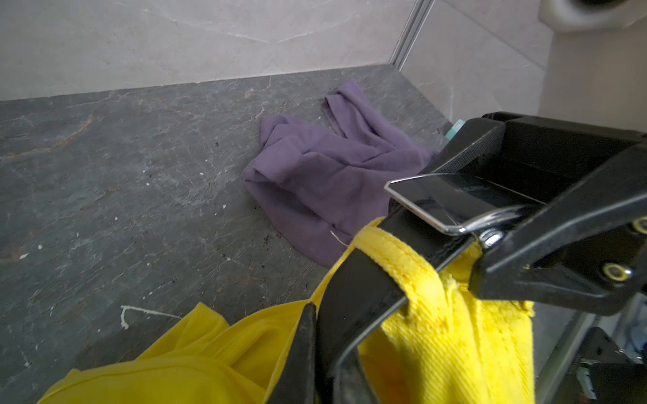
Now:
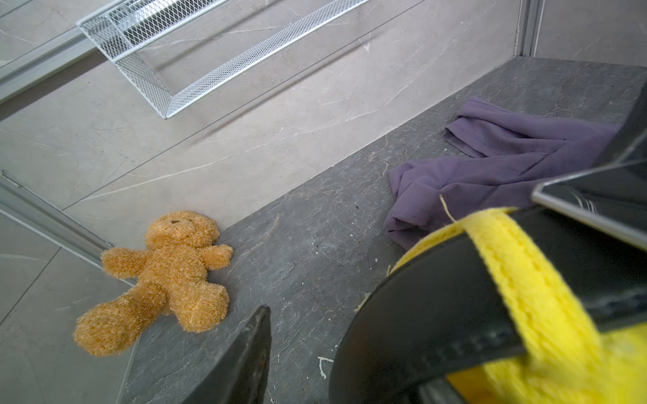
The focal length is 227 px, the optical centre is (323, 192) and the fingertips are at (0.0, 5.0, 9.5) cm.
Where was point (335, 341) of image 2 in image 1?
[150, 288]
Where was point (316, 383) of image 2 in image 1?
[112, 335]
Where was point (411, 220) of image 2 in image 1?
[270, 176]
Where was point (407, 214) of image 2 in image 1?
[268, 169]
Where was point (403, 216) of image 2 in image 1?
[264, 170]
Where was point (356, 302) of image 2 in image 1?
[188, 247]
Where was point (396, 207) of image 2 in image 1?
[260, 158]
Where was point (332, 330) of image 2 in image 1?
[149, 276]
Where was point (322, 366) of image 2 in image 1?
[125, 315]
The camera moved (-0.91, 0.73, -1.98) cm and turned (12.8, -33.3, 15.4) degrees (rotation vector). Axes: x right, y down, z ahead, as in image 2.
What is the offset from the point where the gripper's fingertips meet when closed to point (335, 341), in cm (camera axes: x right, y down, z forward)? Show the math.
Match in image 1: (150, 288)
Lens distortion: small, but non-square pixels can throw off triangulation
Depth ~ 31.3 cm
Right of the camera ~ 1.7 cm
Down from the camera ~ 19.4 cm
Offset = (right, down, depth) - fingertips = (1.7, 19.4, 31.3) - (0.0, 5.0, 9.5) = (1.7, 14.4, 21.8) cm
Would the fingertips close on that exact spot? no
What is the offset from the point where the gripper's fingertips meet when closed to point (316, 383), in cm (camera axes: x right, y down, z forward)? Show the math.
Match in image 1: (112, 335)
Lens distortion: small, but non-square pixels can throw off triangulation
Depth ~ 28.8 cm
Right of the camera ~ -0.8 cm
Down from the camera ~ 22.8 cm
Offset = (right, down, depth) - fingertips = (-0.8, 22.8, 28.8) - (0.0, 5.0, 9.5) = (-0.8, 17.8, 19.3) cm
Would the fingertips close on that exact spot? no
